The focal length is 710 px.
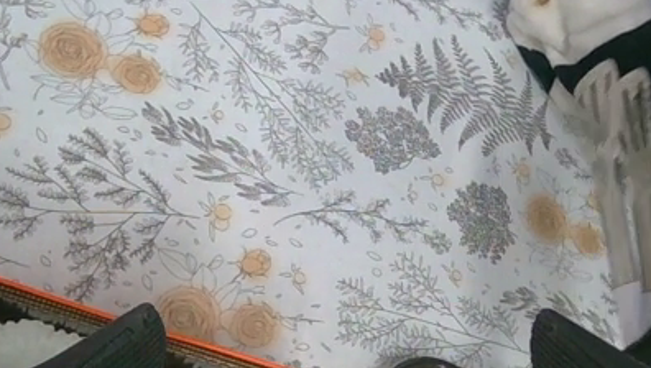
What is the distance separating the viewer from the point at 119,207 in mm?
426

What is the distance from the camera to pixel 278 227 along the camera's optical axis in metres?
0.458

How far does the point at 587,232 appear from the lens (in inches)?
21.83

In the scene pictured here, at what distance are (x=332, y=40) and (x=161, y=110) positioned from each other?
0.471 feet

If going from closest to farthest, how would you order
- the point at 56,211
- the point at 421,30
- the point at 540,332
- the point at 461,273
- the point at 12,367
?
the point at 540,332
the point at 12,367
the point at 56,211
the point at 461,273
the point at 421,30

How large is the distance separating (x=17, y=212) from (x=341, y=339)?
8.07 inches

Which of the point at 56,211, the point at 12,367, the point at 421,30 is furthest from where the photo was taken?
the point at 421,30

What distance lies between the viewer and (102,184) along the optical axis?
42.8 centimetres

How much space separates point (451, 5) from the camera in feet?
1.933

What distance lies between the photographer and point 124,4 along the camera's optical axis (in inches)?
18.81

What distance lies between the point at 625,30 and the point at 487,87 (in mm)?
111

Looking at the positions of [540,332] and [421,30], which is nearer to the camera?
[540,332]

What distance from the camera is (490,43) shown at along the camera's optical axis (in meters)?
0.590

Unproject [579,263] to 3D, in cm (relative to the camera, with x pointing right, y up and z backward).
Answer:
(19.9, -6.2, -53.9)

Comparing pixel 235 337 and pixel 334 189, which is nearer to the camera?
pixel 235 337

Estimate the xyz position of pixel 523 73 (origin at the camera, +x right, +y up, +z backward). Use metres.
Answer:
(0.166, 0.092, -0.591)

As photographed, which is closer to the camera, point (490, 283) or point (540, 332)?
point (540, 332)

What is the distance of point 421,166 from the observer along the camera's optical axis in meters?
0.518

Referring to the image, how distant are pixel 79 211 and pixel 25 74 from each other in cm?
9.1

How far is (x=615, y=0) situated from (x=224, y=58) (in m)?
0.291

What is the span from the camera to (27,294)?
1.139 ft

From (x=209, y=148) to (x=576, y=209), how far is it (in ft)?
0.968

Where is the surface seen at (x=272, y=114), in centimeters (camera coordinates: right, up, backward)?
(-3.6, 4.7, -48.9)
